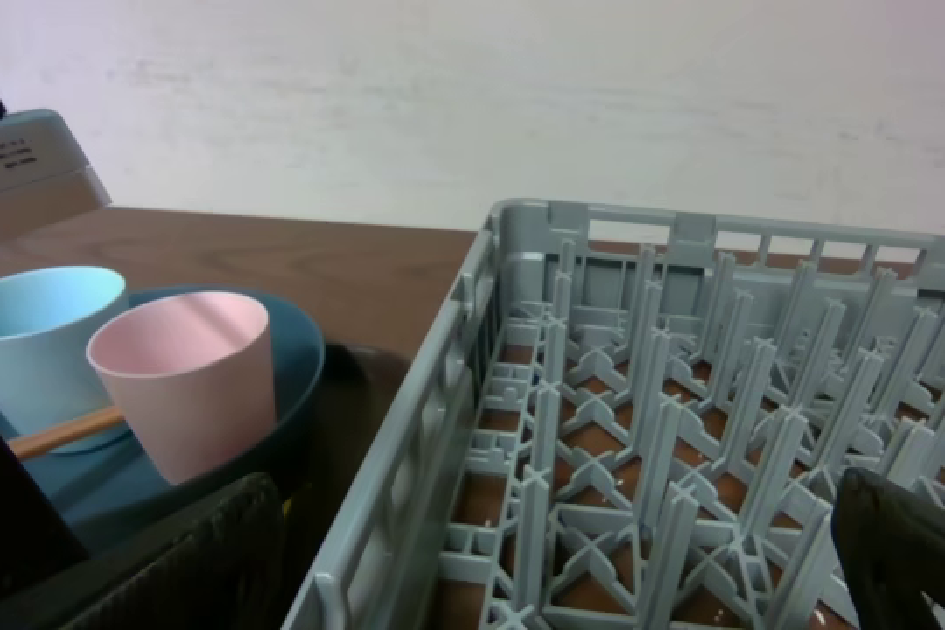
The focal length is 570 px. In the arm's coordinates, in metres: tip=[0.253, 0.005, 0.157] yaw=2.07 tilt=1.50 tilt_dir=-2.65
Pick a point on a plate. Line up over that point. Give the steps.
Plate: at (97, 475)
Where the gripper would land: below the picture
Offset right in the picture ≈ -0.231 m
Offset up in the picture ≈ 0.150 m
Picture right, in the arm's axes = (cos(yaw), sin(yaw)) = (cos(2.07), sin(2.07)) = (-0.479, 0.878)
Picture up, in the arm's axes = (-sin(yaw), cos(yaw)) = (-0.878, -0.479)
Move = offset right × picture right + offset up × picture up = -0.231 × (-0.479, 0.878) + 0.150 × (-0.878, -0.479) = (-0.021, -0.275) m
Target = tip + move = (0.253, 0.005) + (-0.021, -0.275) = (0.232, -0.270) m
Distance to move = √((-0.021)² + (-0.275)²) = 0.276 m
Lined up before moving (within 0.02 m)? 0.276 ≥ 0.02, so no
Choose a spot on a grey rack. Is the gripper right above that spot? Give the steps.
Grey rack: at (874, 364)
Where the gripper would land: below the picture
Offset right in the picture ≈ 0.165 m
Offset up in the picture ≈ 0.167 m
Picture right, in the arm's axes = (cos(yaw), sin(yaw)) = (cos(2.07), sin(2.07)) = (-0.479, 0.878)
Picture up, in the arm's axes = (-sin(yaw), cos(yaw)) = (-0.878, -0.479)
Move = offset right × picture right + offset up × picture up = 0.165 × (-0.479, 0.878) + 0.167 × (-0.878, -0.479) = (-0.226, 0.065) m
Target = tip + move = (0.253, 0.005) + (-0.226, 0.065) = (0.027, 0.070) m
Distance to move = √((-0.226)² + 0.065²) = 0.235 m
Lined up (within 0.02 m)? 0.235 ≥ 0.02, so no
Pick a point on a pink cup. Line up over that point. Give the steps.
Pink cup: at (177, 356)
Where the gripper would land: below the picture
Offset right in the picture ≈ -0.189 m
Offset up in the picture ≈ 0.179 m
Picture right, in the arm's axes = (cos(yaw), sin(yaw)) = (cos(2.07), sin(2.07)) = (-0.479, 0.878)
Picture up, in the arm's axes = (-sin(yaw), cos(yaw)) = (-0.878, -0.479)
Move = offset right × picture right + offset up × picture up = -0.189 × (-0.479, 0.878) + 0.179 × (-0.878, -0.479) = (-0.067, -0.252) m
Target = tip + move = (0.253, 0.005) + (-0.067, -0.252) = (0.186, -0.247) m
Distance to move = √((-0.067)² + (-0.252)²) = 0.261 m
Lined up before moving (within 0.02 m)? 0.261 ≥ 0.02, so no
